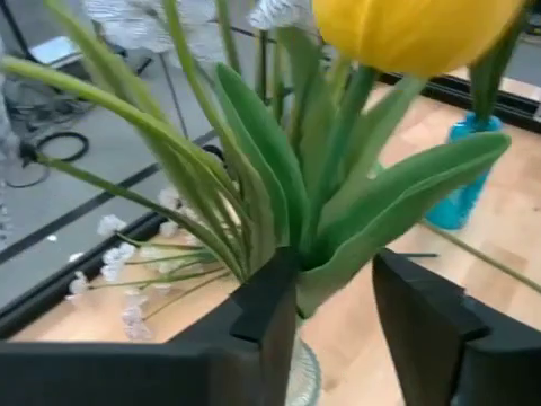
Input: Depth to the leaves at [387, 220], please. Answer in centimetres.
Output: 9.7 centimeters
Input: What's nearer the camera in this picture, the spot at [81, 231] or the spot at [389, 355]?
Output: the spot at [389, 355]
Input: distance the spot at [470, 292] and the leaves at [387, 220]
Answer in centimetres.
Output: 33.3 centimeters
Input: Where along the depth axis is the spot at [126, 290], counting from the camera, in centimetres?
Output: 38.4 centimeters
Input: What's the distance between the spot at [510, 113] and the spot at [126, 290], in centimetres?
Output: 65.4 centimeters
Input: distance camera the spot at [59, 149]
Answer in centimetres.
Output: 212.6 centimeters
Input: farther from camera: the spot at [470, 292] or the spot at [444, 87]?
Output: the spot at [444, 87]
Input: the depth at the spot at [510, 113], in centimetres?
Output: 60.4 centimeters
